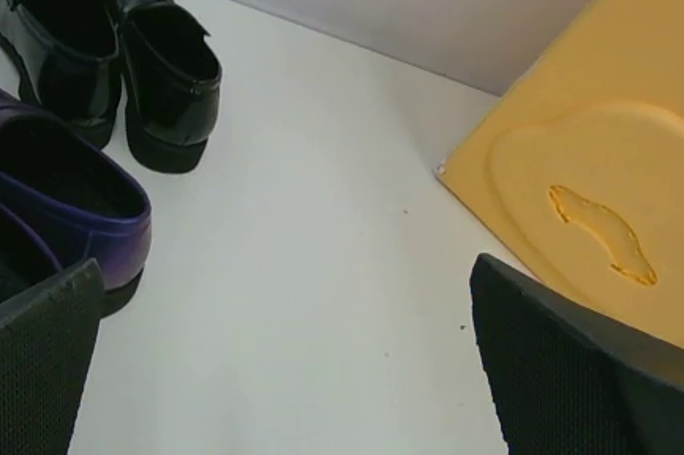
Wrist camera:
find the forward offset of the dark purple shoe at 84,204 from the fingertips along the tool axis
19.0 cm
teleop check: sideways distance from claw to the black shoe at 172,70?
left by 9.6 cm
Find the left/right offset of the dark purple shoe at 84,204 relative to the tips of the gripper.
left by 14.2 cm
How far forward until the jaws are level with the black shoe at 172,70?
33.6 cm
